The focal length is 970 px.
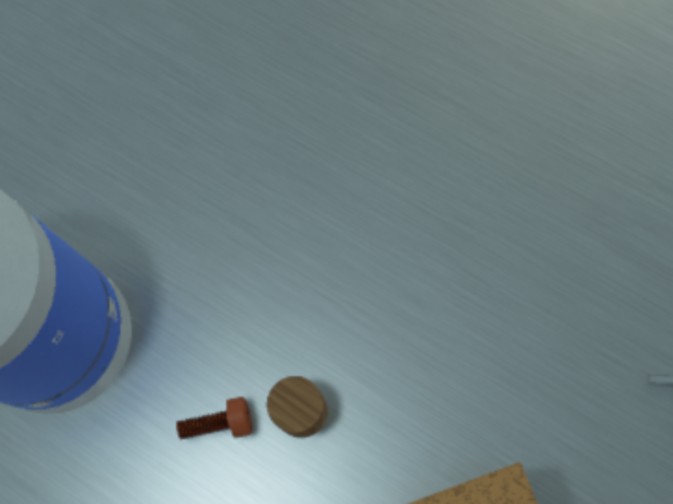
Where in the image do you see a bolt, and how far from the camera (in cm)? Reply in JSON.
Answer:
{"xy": [219, 421], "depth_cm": 37.0}

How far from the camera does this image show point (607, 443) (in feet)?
1.21

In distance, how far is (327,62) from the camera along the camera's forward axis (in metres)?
0.42

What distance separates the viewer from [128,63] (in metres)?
0.43

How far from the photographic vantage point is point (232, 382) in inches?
15.17

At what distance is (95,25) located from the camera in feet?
1.43

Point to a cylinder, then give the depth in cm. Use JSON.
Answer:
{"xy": [297, 406], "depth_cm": 35.7}

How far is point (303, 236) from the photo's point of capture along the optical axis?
0.40 m

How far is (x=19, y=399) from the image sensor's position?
0.34 meters

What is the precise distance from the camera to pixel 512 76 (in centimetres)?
41.2
